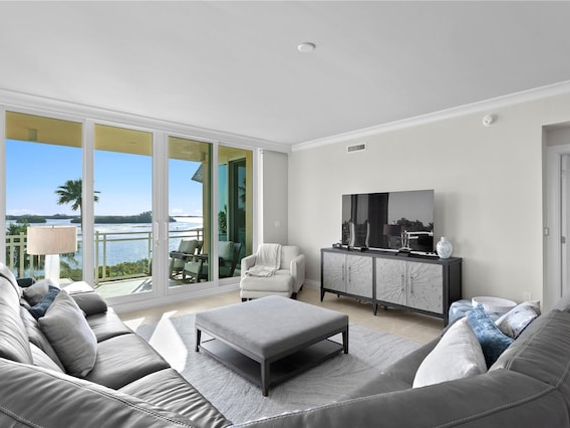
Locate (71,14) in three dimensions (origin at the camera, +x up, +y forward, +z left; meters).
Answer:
(1.28, 2.07, 1.37)

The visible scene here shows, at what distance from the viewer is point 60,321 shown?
5.83ft

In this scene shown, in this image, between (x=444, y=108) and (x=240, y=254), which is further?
(x=240, y=254)

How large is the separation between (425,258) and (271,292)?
2103mm

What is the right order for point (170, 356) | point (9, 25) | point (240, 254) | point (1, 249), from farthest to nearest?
point (240, 254), point (1, 249), point (170, 356), point (9, 25)

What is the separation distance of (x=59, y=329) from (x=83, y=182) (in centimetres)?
282

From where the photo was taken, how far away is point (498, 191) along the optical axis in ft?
11.9

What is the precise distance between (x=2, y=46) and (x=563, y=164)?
5.37 meters

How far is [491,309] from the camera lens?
312 cm

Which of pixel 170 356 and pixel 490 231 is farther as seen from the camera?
pixel 490 231

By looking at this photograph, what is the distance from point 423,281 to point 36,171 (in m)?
4.76

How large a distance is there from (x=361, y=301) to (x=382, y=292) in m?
0.70

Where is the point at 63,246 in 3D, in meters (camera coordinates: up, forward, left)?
(-0.33, 3.23, 2.21)

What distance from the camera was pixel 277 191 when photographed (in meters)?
6.02

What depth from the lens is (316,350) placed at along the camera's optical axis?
2870 mm

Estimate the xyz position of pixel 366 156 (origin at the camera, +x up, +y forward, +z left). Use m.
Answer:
(0.89, 4.89, -1.27)

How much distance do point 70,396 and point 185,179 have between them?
4504mm

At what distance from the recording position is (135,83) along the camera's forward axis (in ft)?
10.3

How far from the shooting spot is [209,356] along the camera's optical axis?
2928 millimetres

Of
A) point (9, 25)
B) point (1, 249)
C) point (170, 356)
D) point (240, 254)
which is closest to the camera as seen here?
point (9, 25)

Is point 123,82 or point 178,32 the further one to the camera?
point 123,82

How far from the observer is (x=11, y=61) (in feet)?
8.92

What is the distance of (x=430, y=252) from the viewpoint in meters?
3.98
